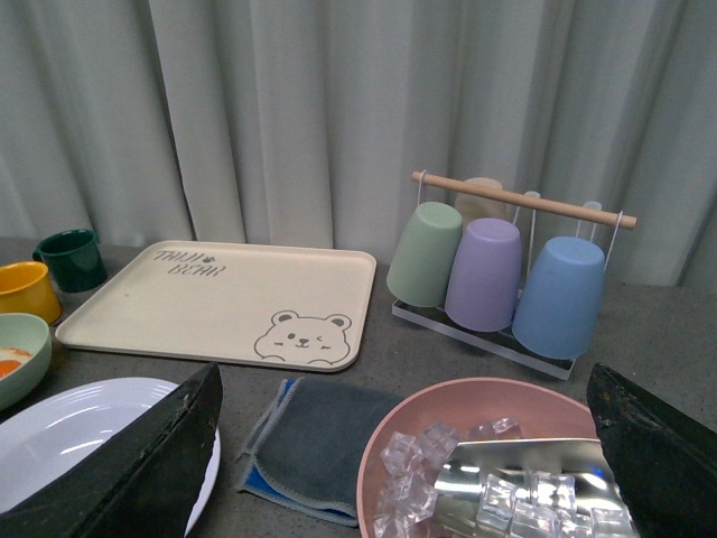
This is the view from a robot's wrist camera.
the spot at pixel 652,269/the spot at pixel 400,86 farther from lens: The spot at pixel 652,269
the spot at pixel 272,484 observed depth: 36.7 cm
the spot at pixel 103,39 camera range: 58.3 cm
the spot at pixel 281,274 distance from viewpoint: 68.5 cm
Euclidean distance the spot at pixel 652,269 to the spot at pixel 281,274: 56.4 cm
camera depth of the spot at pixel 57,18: 60.2 cm
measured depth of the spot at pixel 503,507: 28.5 cm
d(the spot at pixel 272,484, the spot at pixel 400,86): 47.6 cm
